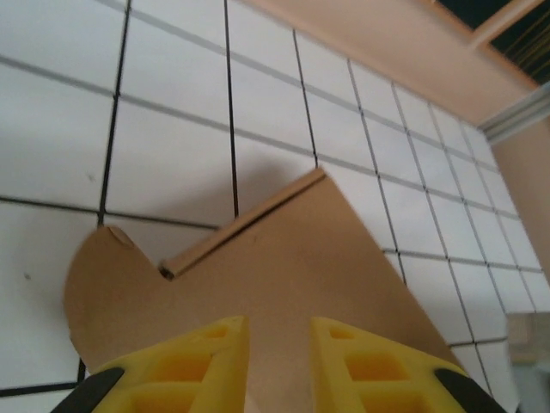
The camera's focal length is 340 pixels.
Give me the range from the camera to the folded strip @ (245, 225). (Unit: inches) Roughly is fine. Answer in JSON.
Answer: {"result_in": 9}
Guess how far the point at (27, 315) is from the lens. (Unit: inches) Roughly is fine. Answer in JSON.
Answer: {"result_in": 7}
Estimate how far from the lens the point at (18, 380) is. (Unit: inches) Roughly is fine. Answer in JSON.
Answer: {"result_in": 7}
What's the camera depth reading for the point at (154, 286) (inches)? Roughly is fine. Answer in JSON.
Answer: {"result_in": 7}
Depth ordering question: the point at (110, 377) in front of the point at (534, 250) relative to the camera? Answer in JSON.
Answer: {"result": true}
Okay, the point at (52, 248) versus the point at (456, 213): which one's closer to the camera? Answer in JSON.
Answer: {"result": "point at (52, 248)"}
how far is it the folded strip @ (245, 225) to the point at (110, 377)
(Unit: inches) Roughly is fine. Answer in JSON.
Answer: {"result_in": 6}
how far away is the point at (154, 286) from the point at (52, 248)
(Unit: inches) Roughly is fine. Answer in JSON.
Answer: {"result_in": 3}
